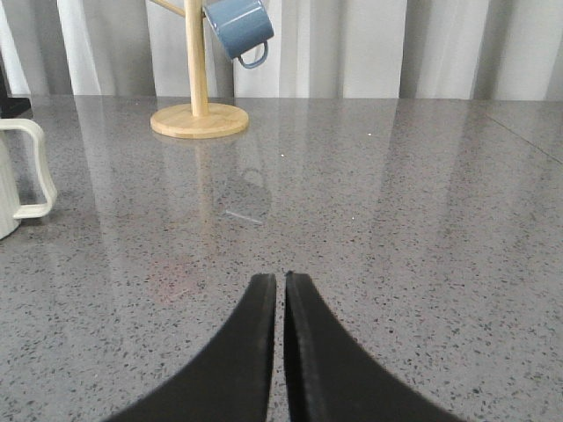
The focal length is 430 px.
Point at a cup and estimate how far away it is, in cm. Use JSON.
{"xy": [241, 24], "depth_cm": 53.6}
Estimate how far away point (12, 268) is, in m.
0.296
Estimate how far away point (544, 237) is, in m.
0.347
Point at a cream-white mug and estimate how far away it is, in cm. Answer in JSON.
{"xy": [12, 211], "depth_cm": 33.3}
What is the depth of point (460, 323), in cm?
25.7
